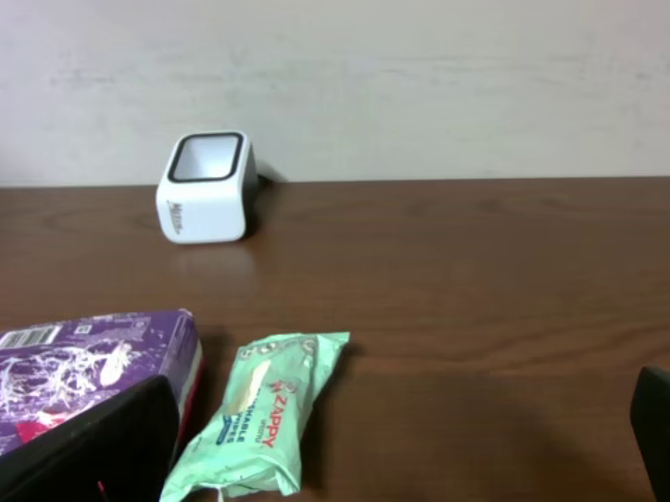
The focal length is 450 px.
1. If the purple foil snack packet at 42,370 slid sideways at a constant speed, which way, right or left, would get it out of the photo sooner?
Left
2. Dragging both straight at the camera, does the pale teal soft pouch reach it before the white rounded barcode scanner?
Yes
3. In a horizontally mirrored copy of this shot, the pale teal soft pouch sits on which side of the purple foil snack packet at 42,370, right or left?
Left
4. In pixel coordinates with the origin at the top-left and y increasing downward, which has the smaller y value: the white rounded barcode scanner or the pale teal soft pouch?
The white rounded barcode scanner
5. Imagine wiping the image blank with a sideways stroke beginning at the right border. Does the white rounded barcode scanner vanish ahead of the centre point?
No
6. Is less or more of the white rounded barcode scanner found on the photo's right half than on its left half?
Less
